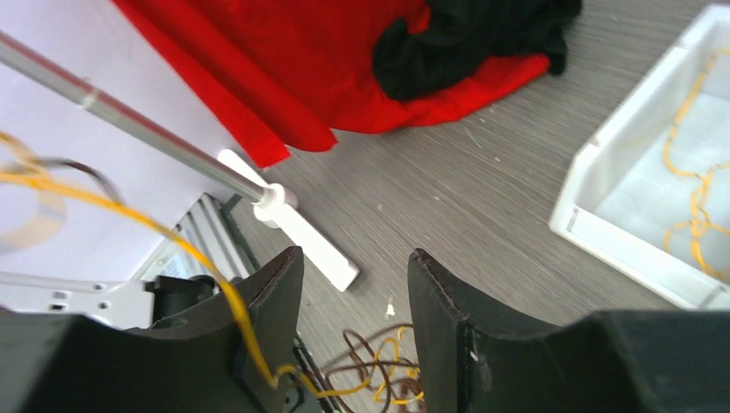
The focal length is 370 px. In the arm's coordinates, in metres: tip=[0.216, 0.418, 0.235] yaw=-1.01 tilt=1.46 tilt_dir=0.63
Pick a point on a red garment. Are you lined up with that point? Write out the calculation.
Red garment: pixel (269, 56)
Spot straight below the gripper: (490, 354)
Offset right in the image ≈ -0.102 m
Offset up in the image ≈ 0.232 m
Image right, in the arm's axes = (cos(yaw), sin(yaw)) = (cos(-1.01), sin(-1.01)) = (0.532, -0.847)
Image up, in the arm's axes = (-sin(yaw), cos(yaw)) = (0.847, 0.532)
Move = offset right · image right + offset up · image up = -0.102 · (0.532, -0.847) + 0.232 · (0.847, 0.532) = (0.142, 0.210) m
Target = tip + move = (0.216, 0.418) + (0.142, 0.210) = (0.358, 0.628) m
Distance to move = √(0.142² + 0.210²) = 0.254 m
Lined up (within 0.02 m)? 0.254 ≥ 0.02, so no
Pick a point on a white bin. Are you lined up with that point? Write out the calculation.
White bin: pixel (624, 197)
Spot straight below the gripper: (490, 354)
Offset right in the image ≈ 0.132 m
Offset up in the image ≈ 0.107 m
Image right, in the arm's axes = (cos(yaw), sin(yaw)) = (cos(-1.01), sin(-1.01)) = (0.532, -0.847)
Image up, in the arm's axes = (-sin(yaw), cos(yaw)) = (0.847, 0.532)
Move = offset right · image right + offset up · image up = 0.132 · (0.532, -0.847) + 0.107 · (0.847, 0.532) = (0.161, -0.055) m
Target = tip + move = (0.216, 0.418) + (0.161, -0.055) = (0.377, 0.363) m
Distance to move = √(0.161² + (-0.055)²) = 0.170 m
Lined up (within 0.02 m)? 0.170 ≥ 0.02, so no
